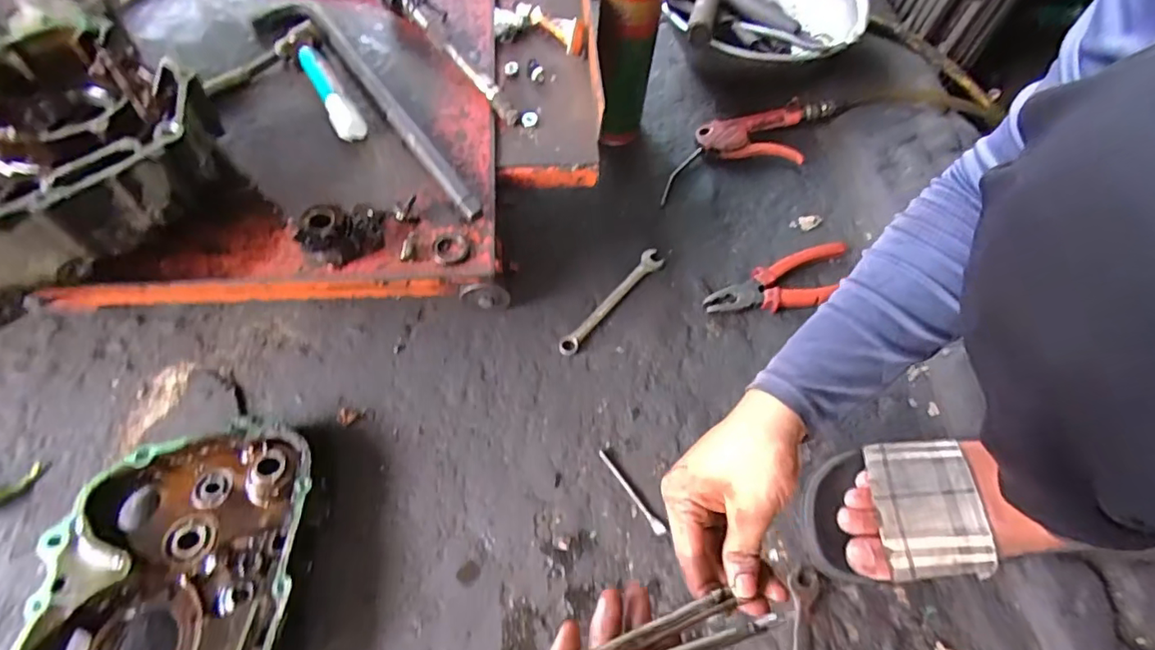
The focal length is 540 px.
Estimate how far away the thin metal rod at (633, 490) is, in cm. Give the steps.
Opposite edges: (600, 449), (664, 535)
Actual size across the line of sight: about 9.7 cm
Size in pixels = sqrt((664 - 600)^2 + (535 - 449)^2) = 107 px
Depth = focal length * actual size / size in pixels = 540 * 9.7 / 107 = 49.0 cm
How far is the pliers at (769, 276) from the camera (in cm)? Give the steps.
Opposite edges: (702, 301), (843, 254)
Actual size across the line of sight: about 15.8 cm
Size in pixels = sqrt((843 - 702)^2 + (301 - 254)^2) = 149 px
Depth = focal length * actual size / size in pixels = 540 * 15.8 / 149 = 57.3 cm
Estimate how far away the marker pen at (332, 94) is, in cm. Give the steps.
Opposite edges: (304, 45), (358, 141)
Actual size across the line of sight: about 9.4 cm
Size in pixels = sqrt((358 - 304)^2 + (141 - 45)^2) = 110 px
Depth = focal length * actual size / size in pixels = 540 * 9.4 / 110 = 46.1 cm
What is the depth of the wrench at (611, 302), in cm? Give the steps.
Opposite edges: (559, 352), (659, 252)
Actual size across the line of sight: about 15.0 cm
Size in pixels = sqrt((659 - 559)^2 + (352 - 252)^2) = 141 px
Depth = focal length * actual size / size in pixels = 540 * 15.0 / 141 = 57.4 cm
